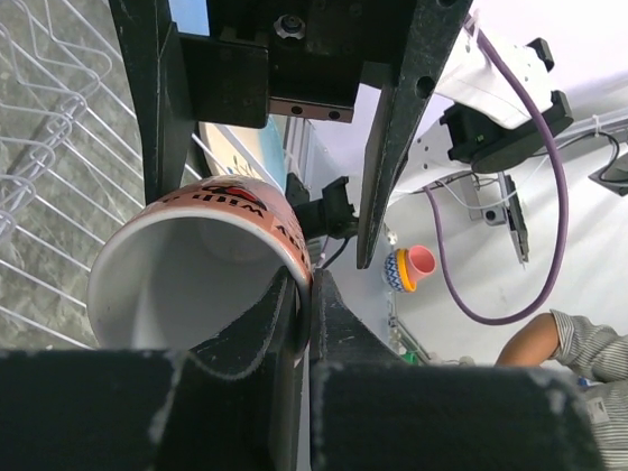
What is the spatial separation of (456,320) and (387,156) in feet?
5.034

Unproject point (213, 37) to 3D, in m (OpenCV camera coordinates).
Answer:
(-0.044, -0.088, 0.193)

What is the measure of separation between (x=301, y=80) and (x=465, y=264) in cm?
135.4

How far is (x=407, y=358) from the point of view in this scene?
1109 mm

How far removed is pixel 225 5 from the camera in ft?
0.624

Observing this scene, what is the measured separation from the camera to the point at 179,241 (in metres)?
0.173

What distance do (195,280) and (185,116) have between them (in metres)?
0.084

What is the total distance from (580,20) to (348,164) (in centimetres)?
53.2

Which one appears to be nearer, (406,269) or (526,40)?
(526,40)

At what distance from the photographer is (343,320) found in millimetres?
97

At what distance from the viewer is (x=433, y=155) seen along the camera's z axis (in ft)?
1.705

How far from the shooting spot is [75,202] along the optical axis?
0.404m

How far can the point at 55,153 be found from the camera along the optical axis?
398 millimetres

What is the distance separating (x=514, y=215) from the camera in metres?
0.860

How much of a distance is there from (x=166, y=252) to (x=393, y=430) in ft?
0.487

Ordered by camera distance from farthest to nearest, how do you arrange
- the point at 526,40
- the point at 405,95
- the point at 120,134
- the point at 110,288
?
the point at 526,40, the point at 120,134, the point at 405,95, the point at 110,288

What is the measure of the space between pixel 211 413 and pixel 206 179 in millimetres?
115

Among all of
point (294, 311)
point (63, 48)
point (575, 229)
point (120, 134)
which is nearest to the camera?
point (294, 311)

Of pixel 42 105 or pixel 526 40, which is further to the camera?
pixel 526 40

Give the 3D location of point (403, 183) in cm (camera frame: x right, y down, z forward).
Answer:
(11.4, -6.7, 55.9)

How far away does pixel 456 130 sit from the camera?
49.5 centimetres

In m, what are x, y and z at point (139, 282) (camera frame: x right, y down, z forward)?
(-0.060, 0.016, 0.153)

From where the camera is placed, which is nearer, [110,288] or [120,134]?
[110,288]
